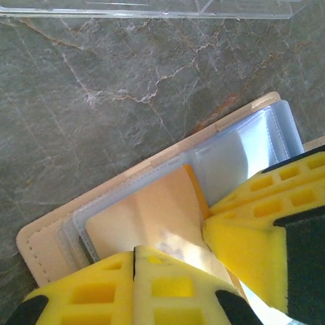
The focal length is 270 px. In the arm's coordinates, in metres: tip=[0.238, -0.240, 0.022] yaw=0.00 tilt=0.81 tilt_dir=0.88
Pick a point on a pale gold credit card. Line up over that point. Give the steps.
Pale gold credit card: at (146, 217)
Spot straight below the gripper: (122, 256)
Gap right in the picture ≈ 0.009 m
Gap up in the picture ≈ 0.015 m
Picture right, in the arm's axes = (cos(yaw), sin(yaw)) = (cos(0.00), sin(0.00)) = (1.000, 0.000)
Picture up, in the arm's axes = (-sin(yaw), cos(yaw)) = (0.000, 1.000)
Move = gap right × picture right + gap up × picture up = 0.009 × (1.000, 0.000) + 0.015 × (0.000, 1.000) = (0.009, 0.015) m
Target = tip + move = (0.238, -0.240) + (0.009, 0.015) = (0.247, -0.225) m
Distance to move = √(0.009² + 0.015²) = 0.017 m
Already lined up (within 0.02 m)? 0.017 < 0.02, so yes
